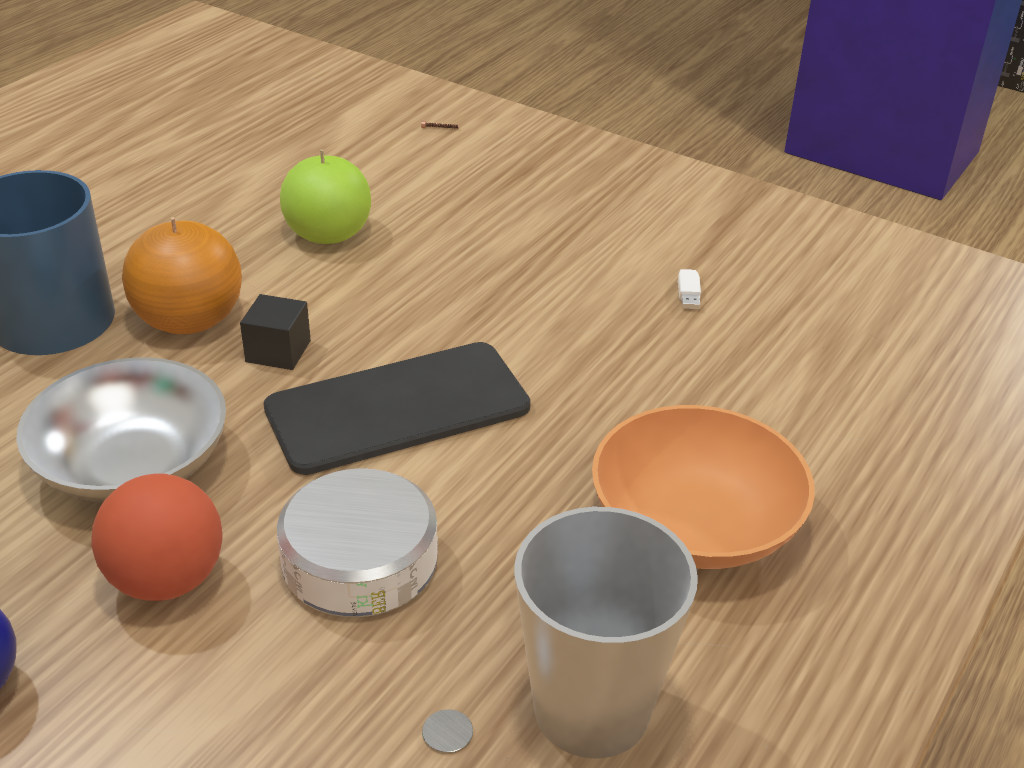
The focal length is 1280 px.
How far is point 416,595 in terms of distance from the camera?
68.0cm

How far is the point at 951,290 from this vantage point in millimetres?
923

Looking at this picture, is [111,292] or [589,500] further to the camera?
[111,292]

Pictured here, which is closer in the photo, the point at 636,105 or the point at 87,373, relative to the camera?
the point at 87,373

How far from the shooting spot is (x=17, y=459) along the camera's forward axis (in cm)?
76.2

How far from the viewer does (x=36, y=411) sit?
750 millimetres

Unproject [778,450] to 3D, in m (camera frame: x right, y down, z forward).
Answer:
(0.154, 0.038, 0.739)

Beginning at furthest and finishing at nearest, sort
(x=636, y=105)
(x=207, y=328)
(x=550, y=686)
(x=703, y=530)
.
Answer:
(x=636, y=105), (x=207, y=328), (x=703, y=530), (x=550, y=686)

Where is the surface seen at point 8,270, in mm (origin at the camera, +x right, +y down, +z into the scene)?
(-315, -71, 798)

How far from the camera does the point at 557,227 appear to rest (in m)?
0.977

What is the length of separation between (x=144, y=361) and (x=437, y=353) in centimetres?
18.5

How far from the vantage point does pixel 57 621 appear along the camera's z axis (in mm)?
666

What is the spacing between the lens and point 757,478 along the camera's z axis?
74.5cm

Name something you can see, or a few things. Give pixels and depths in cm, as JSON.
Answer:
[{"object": "can", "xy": [357, 542], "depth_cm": 66.7}, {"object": "cup", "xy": [602, 597], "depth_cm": 62.5}]

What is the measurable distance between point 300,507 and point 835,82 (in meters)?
2.082

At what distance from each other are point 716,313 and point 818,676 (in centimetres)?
31.5

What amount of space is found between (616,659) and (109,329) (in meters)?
0.475

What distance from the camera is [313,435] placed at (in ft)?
2.532
